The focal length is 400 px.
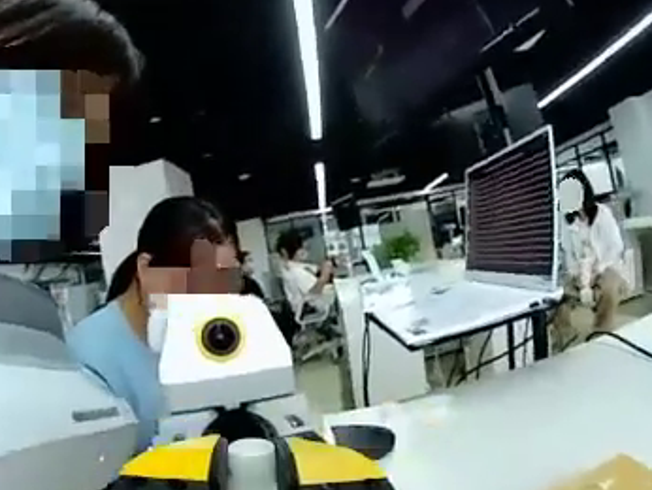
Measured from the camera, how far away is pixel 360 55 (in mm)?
902

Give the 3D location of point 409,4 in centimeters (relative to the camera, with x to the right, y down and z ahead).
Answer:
(19.4, -48.6, 69.6)

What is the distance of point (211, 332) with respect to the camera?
209mm

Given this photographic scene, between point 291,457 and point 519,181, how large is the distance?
68.1 cm

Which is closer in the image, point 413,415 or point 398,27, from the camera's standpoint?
point 413,415

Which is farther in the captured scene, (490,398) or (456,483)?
(490,398)

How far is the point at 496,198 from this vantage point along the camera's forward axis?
738mm

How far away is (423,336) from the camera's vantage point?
0.521 m

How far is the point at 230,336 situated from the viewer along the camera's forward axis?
0.210 metres

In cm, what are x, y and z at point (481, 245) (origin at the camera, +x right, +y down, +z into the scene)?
(33.4, -0.3, 80.6)

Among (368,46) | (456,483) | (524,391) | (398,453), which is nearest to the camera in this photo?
(456,483)

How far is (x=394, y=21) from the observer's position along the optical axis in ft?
2.473

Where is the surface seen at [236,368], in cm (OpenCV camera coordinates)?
(-4.6, 6.6, 20.1)

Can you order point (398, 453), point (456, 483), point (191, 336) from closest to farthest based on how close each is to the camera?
point (191, 336), point (456, 483), point (398, 453)

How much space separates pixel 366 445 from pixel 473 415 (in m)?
0.162

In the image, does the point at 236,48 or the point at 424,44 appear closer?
the point at 424,44

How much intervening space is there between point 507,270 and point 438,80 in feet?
1.244

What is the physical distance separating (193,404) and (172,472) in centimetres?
12.4

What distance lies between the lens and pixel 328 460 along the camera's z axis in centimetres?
9.5

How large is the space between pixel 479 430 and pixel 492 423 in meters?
0.024

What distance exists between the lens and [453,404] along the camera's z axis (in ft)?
1.732

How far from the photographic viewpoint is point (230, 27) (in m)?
2.711

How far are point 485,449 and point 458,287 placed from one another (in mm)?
451
